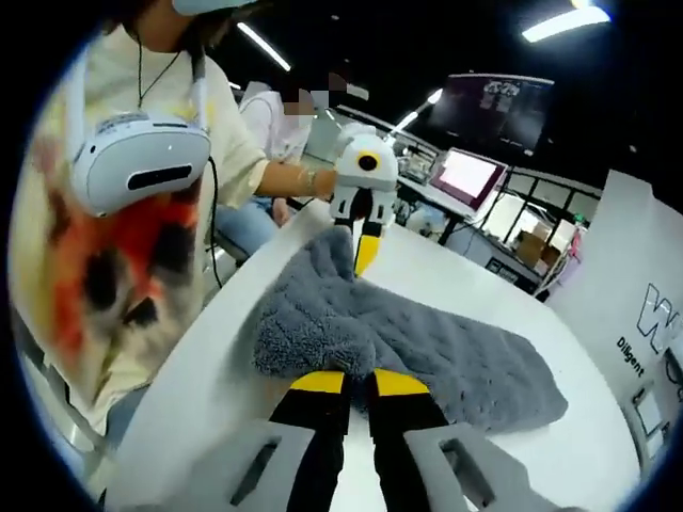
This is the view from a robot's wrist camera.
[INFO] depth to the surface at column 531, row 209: 3.133 m
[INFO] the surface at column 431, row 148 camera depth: 5.407 m
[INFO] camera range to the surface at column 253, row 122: 0.567 m
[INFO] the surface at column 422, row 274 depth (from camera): 0.401 m
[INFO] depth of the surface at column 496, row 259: 1.921 m
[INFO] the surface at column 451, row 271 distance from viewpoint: 0.499 m
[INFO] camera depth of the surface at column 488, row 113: 0.592 m
